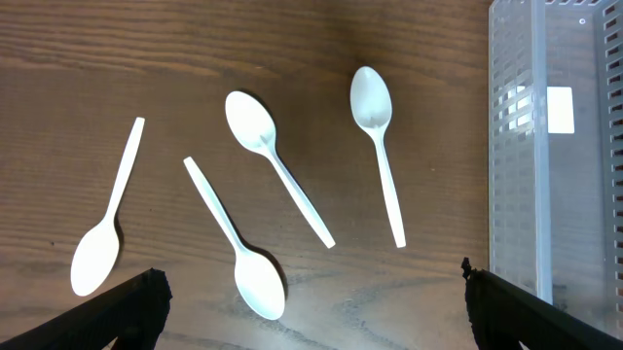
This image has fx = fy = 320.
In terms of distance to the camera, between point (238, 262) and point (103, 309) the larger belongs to point (238, 262).
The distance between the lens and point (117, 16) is 32 centimetres.
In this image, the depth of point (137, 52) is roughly 32 centimetres.
